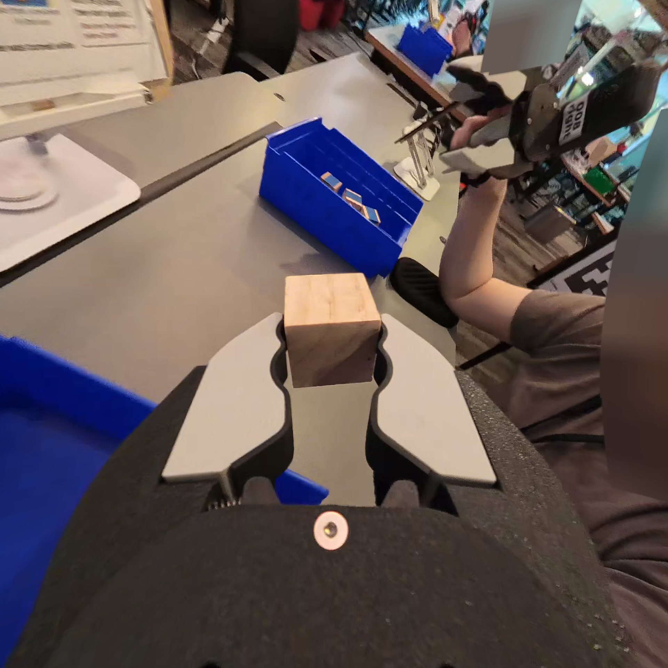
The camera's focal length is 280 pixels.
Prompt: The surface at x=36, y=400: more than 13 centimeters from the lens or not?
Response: Yep.

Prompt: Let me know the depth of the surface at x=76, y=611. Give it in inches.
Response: 1.7 inches.

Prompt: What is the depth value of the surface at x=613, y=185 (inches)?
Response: 134.2 inches.

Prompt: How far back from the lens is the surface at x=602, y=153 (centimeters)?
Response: 352.9 centimeters.

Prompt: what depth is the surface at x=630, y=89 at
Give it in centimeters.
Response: 24.6 centimeters.

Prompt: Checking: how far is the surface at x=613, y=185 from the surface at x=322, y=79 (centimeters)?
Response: 425.0 centimeters.

